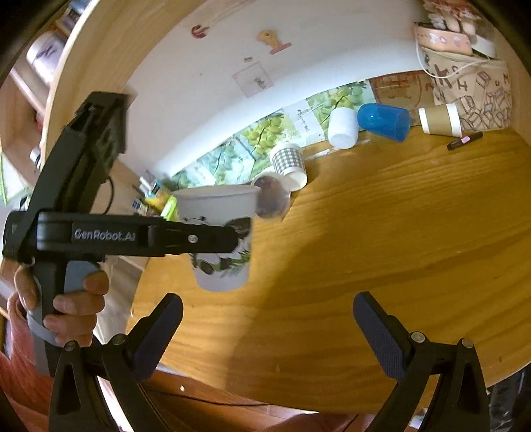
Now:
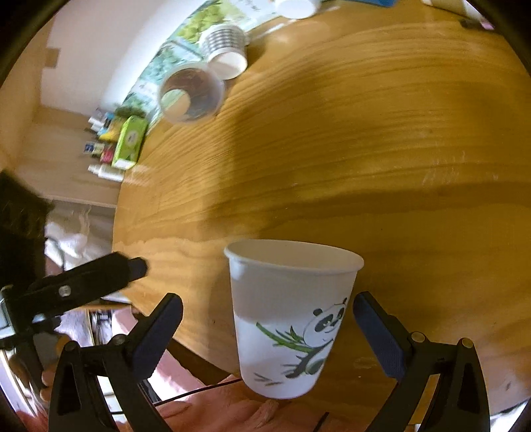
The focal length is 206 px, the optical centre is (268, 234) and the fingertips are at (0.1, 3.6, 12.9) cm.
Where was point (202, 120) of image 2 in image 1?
[271, 219]
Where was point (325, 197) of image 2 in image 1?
[369, 277]
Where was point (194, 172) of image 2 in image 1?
[264, 259]
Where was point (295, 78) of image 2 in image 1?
[345, 202]
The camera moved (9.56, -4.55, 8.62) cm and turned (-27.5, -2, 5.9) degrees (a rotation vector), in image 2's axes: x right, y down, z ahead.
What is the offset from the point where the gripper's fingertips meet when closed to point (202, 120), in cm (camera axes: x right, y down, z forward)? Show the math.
Same point in image 1: (271, 219)
Lens distortion: too large to triangulate
Depth by eye ≈ 22.4 cm
Right of the camera ≈ -8.4 cm
Down from the camera ≈ -14.5 cm
From the fingertips = (right, down, depth) - fingertips = (-8.4, -14.5, 22.4) - (0.1, 3.6, 12.9) = (-8.5, -18.1, 9.5) cm
Between the fingers? no
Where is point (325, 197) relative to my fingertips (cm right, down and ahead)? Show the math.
Same point in image 1: (369, 277)
Lens distortion: too large to triangulate
Depth by eye ≈ 14.3 cm
Right of the camera ≈ 4.1 cm
Down from the camera ≈ -2.7 cm
From the fingertips = (right, down, depth) - fingertips = (4.1, -2.7, 14.3) - (0.1, 3.6, 12.9) = (4.0, -6.3, 1.4) cm
Between the fingers? no
